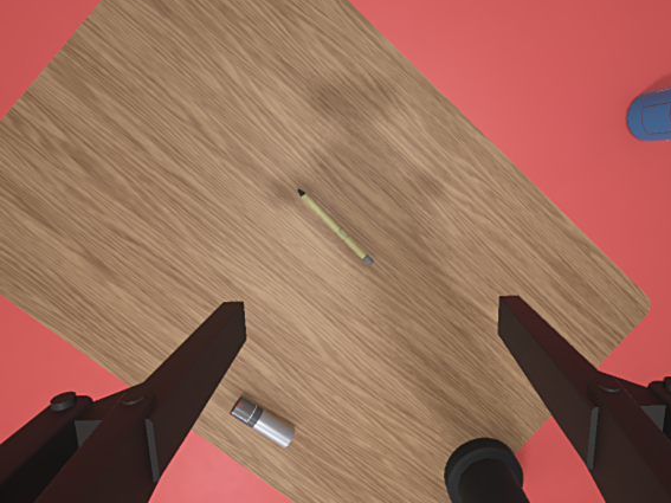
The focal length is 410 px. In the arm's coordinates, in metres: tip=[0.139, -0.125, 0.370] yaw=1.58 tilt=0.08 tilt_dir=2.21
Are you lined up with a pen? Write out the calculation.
Pen: at (335, 227)
Spot straight below the gripper: (352, 216)
Offset right in the picture ≈ -0.018 m
Offset up in the picture ≈ -0.010 m
Picture right, in the arm's axes = (cos(yaw), sin(yaw)) = (cos(1.58), sin(1.58)) = (-0.009, 1.000)
Picture up, in the arm's axes = (-sin(yaw), cos(yaw)) = (-1.000, -0.009)
Move = offset right × picture right + offset up × picture up = -0.018 × (-0.009, 1.000) + (-0.010) × (-1.000, -0.009) = (0.010, -0.018) m
New position = tip + move = (0.139, -0.125) + (0.010, -0.018) = (0.149, -0.143) m
Distance to move = √(0.010² + (-0.018)²) = 0.021 m
Lined up (within 0.02 m)? 0.021 ≥ 0.02, so no
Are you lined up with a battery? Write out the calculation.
Battery: at (263, 421)
Spot straight below the gripper: (352, 216)
Offset right in the picture ≈ -0.099 m
Offset up in the picture ≈ -0.214 m
Picture right, in the arm's axes = (cos(yaw), sin(yaw)) = (cos(1.58), sin(1.58)) = (-0.009, 1.000)
Picture up, in the arm's axes = (-sin(yaw), cos(yaw)) = (-1.000, -0.009)
Move = offset right × picture right + offset up × picture up = -0.099 × (-0.009, 1.000) + (-0.214) × (-1.000, -0.009) = (0.215, -0.097) m
New position = tip + move = (0.139, -0.125) + (0.215, -0.097) = (0.354, -0.222) m
Distance to move = √(0.215² + (-0.097)²) = 0.236 m
Lined up (within 0.02 m)? 0.236 ≥ 0.02, so no
